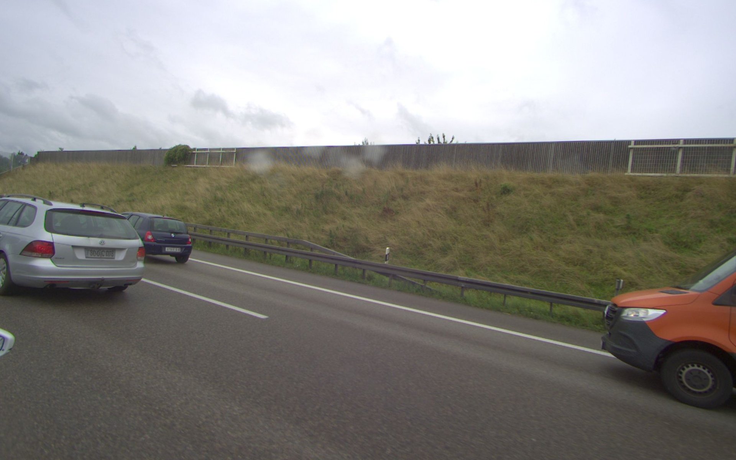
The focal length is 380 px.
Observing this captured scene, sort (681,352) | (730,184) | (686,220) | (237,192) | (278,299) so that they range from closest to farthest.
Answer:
(681,352) < (278,299) < (686,220) < (730,184) < (237,192)

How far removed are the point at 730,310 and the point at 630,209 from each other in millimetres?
14558

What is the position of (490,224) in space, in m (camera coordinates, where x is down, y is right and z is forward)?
(-0.77, 5.88, 18.46)

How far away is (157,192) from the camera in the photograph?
112ft

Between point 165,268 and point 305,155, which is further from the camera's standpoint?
point 305,155

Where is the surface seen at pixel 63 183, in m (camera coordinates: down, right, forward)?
(-6.61, -37.23, 45.95)

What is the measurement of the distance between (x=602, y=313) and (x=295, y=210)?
1771 cm

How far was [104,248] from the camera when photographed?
488 cm

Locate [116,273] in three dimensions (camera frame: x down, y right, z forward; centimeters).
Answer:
(42, -334, 499)

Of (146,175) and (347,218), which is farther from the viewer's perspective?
(146,175)

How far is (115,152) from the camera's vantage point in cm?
4899

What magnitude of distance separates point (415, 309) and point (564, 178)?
1526 cm

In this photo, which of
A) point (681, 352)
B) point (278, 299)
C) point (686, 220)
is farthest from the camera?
point (686, 220)

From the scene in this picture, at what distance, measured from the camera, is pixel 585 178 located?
67.0 ft

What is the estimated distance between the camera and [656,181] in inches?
725

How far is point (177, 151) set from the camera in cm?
4041

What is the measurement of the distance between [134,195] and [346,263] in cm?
2933

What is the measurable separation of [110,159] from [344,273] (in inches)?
1928

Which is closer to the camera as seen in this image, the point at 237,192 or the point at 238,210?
the point at 238,210

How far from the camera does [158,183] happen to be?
37018 mm

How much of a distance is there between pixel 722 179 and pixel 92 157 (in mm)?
64890

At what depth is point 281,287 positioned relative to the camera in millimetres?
9956

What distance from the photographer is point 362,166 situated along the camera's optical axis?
92.0 ft
